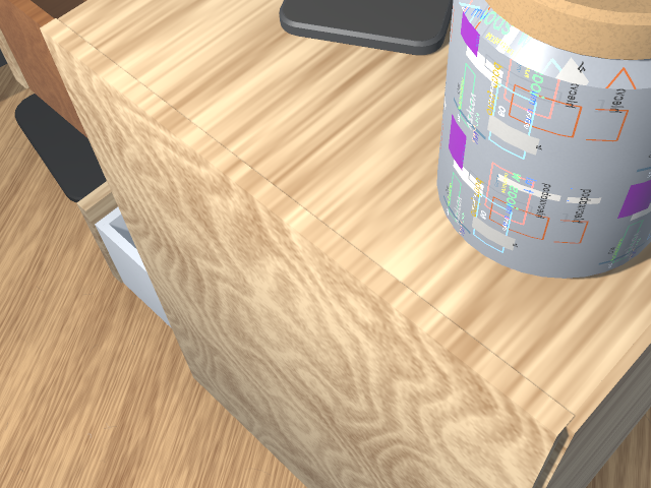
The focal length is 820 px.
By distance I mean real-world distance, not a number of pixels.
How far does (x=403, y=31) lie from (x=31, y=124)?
1.995 feet

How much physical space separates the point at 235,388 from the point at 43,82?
24.7cm

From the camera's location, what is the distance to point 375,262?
30.1 cm

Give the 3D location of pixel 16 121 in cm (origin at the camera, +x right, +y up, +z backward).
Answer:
(-32.4, 12.9, -86.6)

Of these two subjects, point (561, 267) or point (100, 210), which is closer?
point (561, 267)

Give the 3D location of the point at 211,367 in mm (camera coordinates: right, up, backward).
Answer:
(-85, -92, -611)

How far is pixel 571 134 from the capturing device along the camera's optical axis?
0.745 feet

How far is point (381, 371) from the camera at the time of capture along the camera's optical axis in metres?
0.34

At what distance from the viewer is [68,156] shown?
83.2 centimetres

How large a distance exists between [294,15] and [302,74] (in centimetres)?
3.0

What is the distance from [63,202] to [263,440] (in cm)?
33.0

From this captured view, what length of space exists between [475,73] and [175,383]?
1.700ft

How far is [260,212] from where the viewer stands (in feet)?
1.07

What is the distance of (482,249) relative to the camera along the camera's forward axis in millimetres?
291

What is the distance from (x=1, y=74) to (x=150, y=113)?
0.65m

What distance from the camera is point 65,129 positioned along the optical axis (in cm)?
85.3

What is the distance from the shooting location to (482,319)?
0.28 metres

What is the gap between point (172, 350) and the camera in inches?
28.11

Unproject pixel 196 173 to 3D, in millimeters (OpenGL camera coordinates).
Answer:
(-55, 30, -352)
